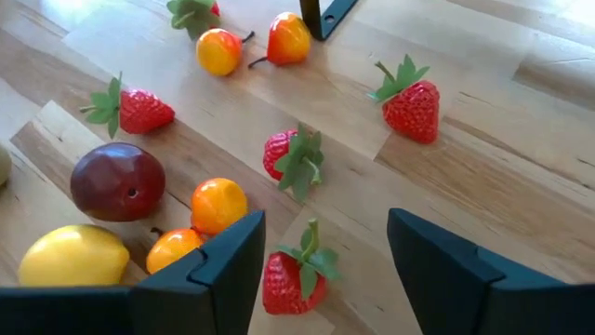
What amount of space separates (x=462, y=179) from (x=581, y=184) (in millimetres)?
58

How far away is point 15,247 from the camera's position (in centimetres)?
20.0

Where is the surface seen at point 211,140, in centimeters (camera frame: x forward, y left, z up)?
(20.6, 6.3, 1.9)

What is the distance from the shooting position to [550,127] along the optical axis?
0.17 meters

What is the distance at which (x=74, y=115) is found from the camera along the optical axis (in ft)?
0.77

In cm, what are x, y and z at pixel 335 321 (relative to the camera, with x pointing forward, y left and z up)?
(15.3, -1.6, -7.8)

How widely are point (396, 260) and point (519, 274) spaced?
0.04 m

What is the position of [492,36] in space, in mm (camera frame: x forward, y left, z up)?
(198, -125, 87)

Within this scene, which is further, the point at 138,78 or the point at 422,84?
the point at 138,78

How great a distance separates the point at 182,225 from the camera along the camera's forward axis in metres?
0.19

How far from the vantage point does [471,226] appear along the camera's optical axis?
15.8 centimetres

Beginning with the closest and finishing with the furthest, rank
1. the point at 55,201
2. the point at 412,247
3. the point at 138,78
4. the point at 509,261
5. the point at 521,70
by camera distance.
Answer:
the point at 509,261
the point at 412,247
the point at 521,70
the point at 55,201
the point at 138,78

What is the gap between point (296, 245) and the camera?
170 mm

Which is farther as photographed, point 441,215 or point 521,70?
point 521,70

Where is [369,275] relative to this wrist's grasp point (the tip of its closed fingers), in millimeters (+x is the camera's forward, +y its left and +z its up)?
(49, -24, -38)

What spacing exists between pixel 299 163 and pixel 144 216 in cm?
9.9

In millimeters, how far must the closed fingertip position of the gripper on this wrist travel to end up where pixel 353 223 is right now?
64

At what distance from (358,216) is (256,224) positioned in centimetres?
9.2

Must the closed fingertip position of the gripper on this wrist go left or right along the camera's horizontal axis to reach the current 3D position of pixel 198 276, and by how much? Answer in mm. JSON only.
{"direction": "left", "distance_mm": 32}

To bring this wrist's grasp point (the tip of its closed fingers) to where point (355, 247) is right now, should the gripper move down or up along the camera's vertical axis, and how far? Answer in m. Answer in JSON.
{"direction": "down", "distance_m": 0.025}

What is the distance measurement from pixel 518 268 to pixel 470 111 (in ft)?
0.47

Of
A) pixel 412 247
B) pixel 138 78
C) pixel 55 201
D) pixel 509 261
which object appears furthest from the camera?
pixel 138 78

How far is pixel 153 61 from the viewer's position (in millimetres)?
242

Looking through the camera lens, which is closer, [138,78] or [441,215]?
[441,215]

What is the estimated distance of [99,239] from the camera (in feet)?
0.52

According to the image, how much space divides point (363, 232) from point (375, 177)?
3.3 centimetres

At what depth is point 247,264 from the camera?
0.08 m
